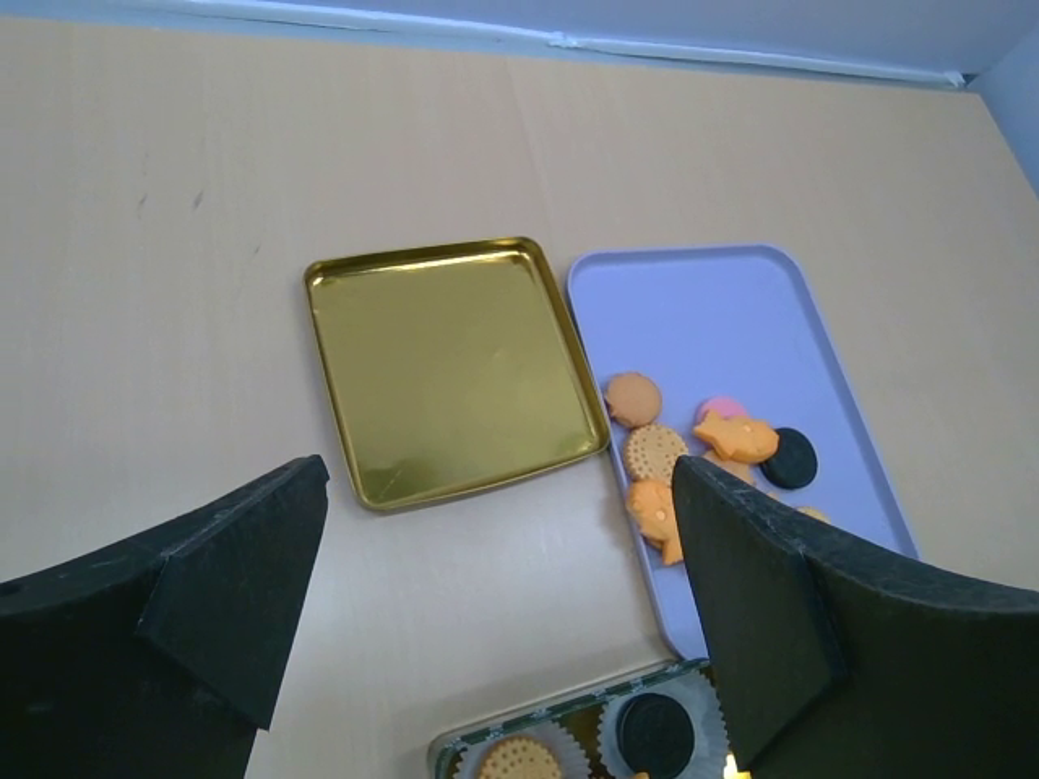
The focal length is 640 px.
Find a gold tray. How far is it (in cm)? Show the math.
Location: (463, 393)
Endpoints: (329, 393), (575, 332)
Apparent size = √((575 − 329)² + (393 − 332)²) = 253 px
Physical size ≈ 17.7 cm
Depth = focal length × physical size ÷ apparent size = 640 × 17.7 ÷ 253 = 44.8 cm
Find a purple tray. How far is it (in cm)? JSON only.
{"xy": [711, 320], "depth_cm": 50.7}
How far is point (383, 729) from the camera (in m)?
0.341
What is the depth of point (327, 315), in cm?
42.0
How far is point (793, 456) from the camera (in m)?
0.462
